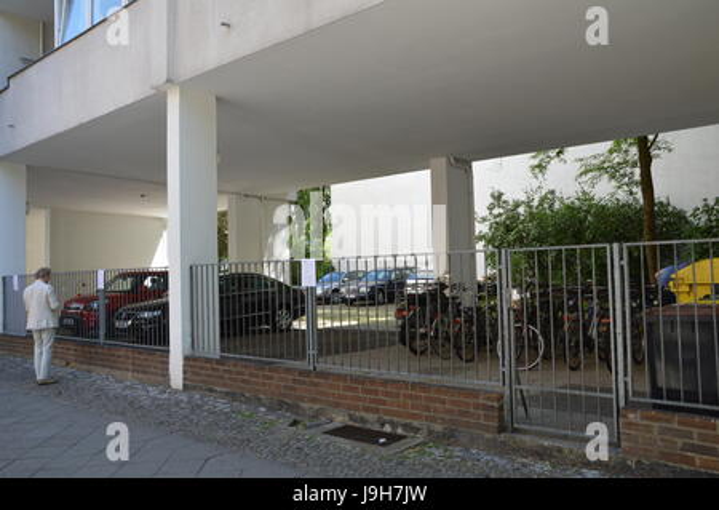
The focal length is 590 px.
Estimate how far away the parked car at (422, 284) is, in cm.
578.5
